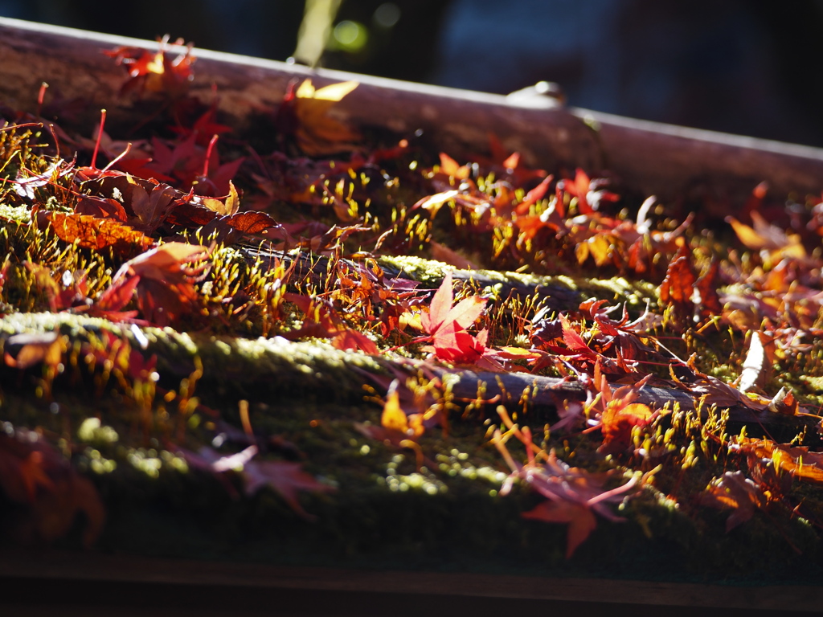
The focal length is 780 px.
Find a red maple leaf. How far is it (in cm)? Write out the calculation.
Pixel: (454, 326)
Edge pixels: (443, 279), (465, 362)
Span in the image = sqrt((465 - 443)^2 + (362 - 279)^2) = 86 px
Physical span ≈ 4.5 cm
Distance = focal length * physical span / span in the image = 780 * 4.5 / 86 = 40.8 cm
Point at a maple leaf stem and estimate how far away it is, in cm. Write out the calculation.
Pixel: (98, 140)
Edge pixels: (92, 169), (104, 109)
Span in the image = sqrt((104 - 92)^2 + (169 - 109)^2) = 61 px
Physical span ≈ 3.4 cm
Distance = focal length * physical span / span in the image = 780 * 3.4 / 61 = 43.5 cm
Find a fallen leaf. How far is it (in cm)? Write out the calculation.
Pixel: (734, 497)
Edge pixels: (706, 488), (763, 506)
Span in the image = sqrt((763 - 706)^2 + (506 - 488)^2) = 60 px
Physical span ≈ 2.9 cm
Distance = focal length * physical span / span in the image = 780 * 2.9 / 60 = 37.7 cm
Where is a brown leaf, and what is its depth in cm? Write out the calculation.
Pixel: (96, 232)
Edge pixels: (46, 217), (150, 243)
Span in the image = sqrt((150 - 46)^2 + (243 - 217)^2) = 107 px
Physical span ≈ 5.6 cm
Distance = focal length * physical span / span in the image = 780 * 5.6 / 107 = 40.8 cm
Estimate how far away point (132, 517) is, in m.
0.299
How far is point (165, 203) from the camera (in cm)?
42.4
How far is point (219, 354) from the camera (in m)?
0.355
